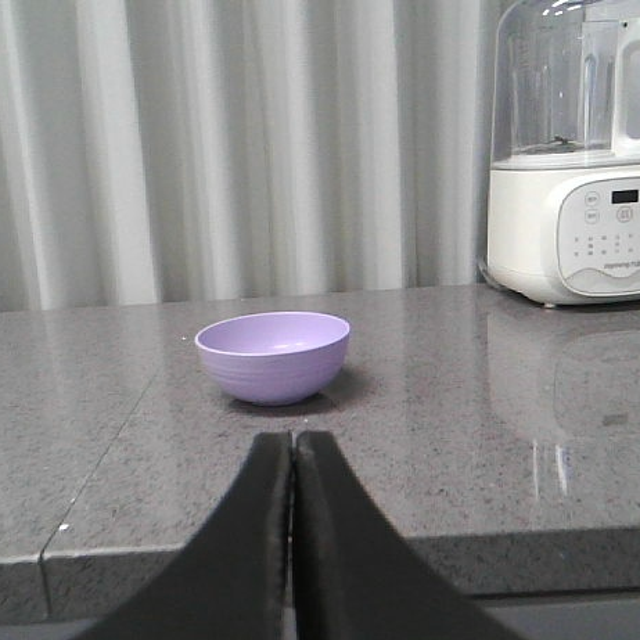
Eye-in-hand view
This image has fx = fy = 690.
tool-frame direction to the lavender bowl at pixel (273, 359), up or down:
Down.
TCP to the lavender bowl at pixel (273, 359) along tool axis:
377mm.
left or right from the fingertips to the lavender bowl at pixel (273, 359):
Left.
